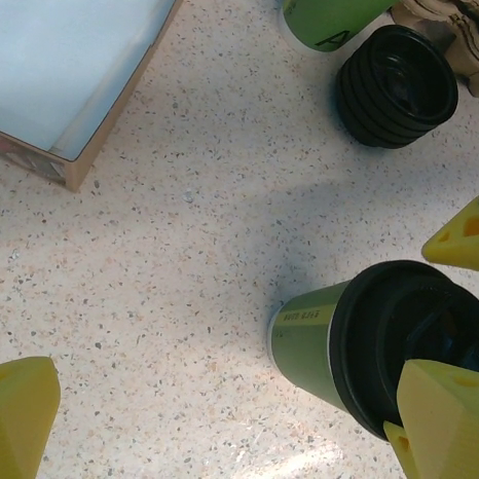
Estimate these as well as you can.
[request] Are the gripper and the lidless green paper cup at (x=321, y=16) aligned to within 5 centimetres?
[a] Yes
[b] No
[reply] b
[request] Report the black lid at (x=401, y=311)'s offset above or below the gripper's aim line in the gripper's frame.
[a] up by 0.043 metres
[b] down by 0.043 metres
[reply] b
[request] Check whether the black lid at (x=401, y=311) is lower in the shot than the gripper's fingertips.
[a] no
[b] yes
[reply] a
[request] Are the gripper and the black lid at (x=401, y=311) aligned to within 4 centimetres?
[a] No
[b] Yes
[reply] a
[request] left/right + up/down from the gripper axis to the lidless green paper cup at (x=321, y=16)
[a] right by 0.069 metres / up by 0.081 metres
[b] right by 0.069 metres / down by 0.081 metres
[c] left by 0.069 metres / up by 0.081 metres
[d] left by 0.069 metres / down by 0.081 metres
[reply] a
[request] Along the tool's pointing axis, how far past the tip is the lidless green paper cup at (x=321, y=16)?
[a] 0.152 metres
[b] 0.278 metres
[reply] b
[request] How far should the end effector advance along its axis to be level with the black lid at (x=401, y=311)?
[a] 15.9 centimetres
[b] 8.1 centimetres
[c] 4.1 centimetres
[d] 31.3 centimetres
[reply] b
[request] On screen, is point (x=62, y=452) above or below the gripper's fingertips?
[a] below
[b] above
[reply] a
